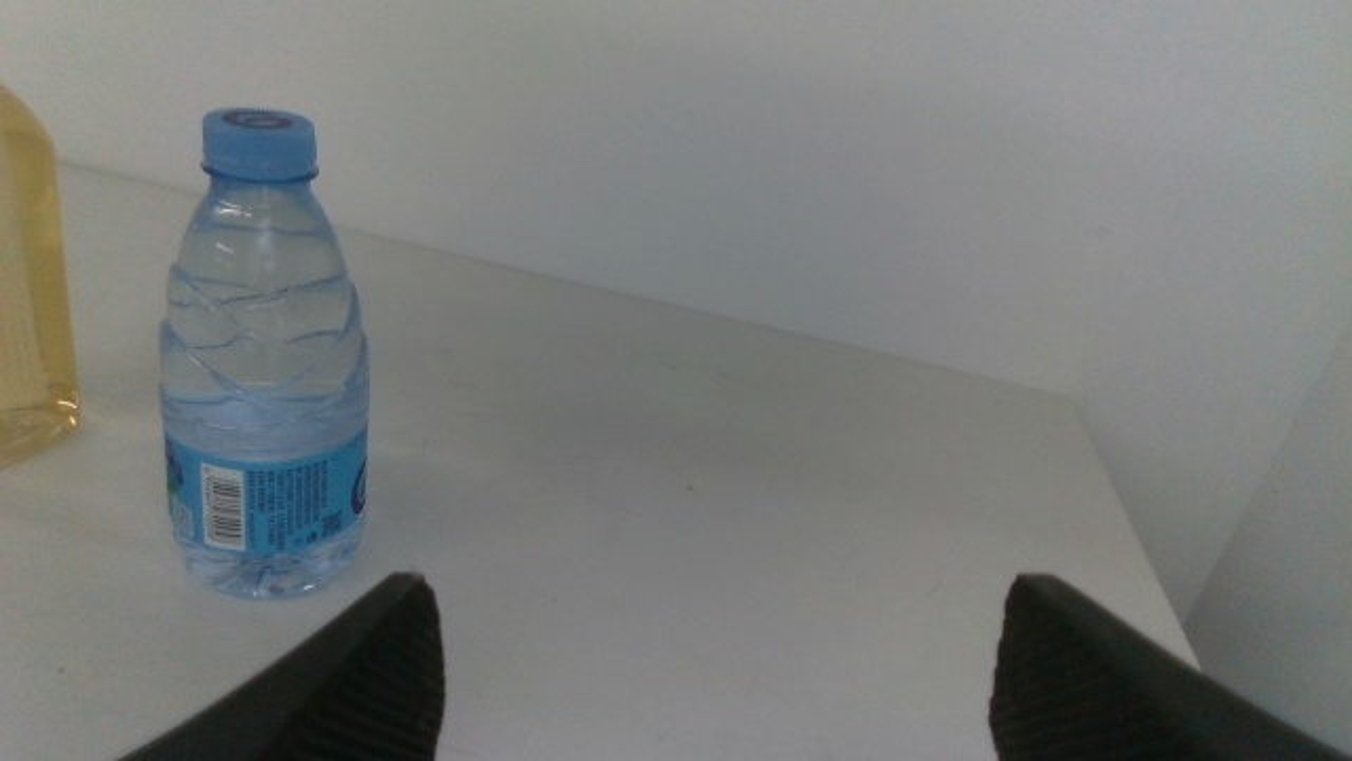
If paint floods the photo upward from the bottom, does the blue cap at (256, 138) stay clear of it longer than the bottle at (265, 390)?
yes
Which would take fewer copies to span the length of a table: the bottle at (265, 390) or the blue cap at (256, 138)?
the bottle
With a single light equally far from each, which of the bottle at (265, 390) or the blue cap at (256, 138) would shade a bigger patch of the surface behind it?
the bottle
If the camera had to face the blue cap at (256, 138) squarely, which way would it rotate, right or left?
left
